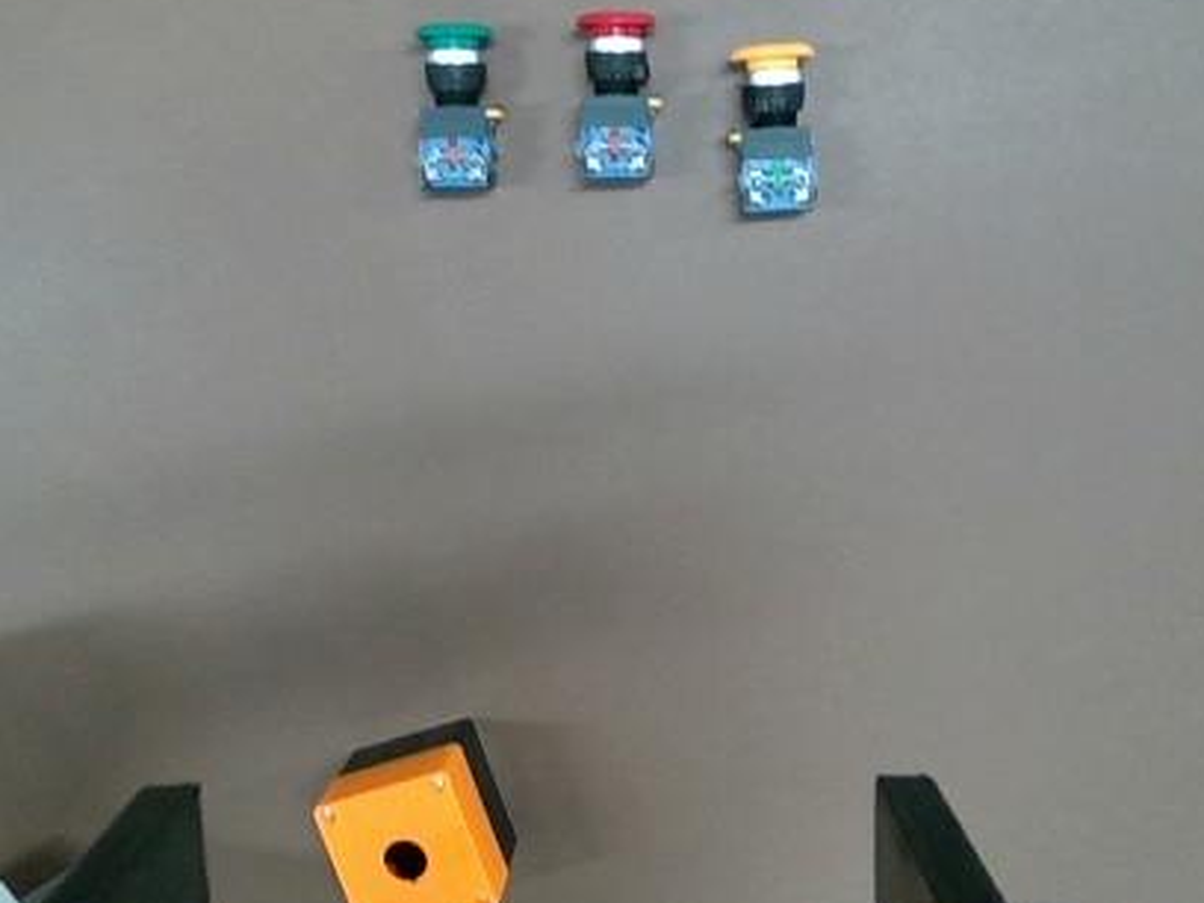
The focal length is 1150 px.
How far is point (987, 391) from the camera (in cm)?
56.3
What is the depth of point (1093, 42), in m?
0.535
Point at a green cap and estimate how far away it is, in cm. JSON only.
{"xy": [441, 33], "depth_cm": 53.2}
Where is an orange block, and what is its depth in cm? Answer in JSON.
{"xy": [414, 824], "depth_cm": 55.2}
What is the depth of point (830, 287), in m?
0.562
